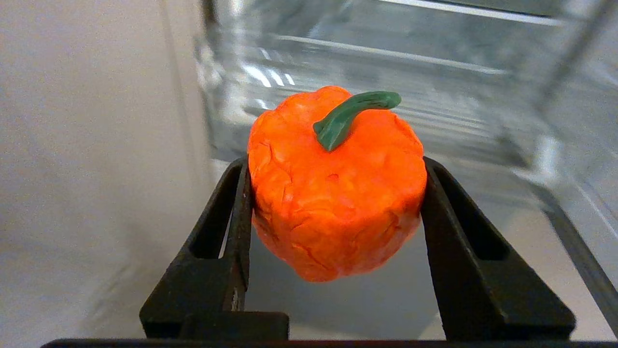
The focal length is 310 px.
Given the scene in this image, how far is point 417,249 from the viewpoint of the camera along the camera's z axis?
710 mm

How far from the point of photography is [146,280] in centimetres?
104.7
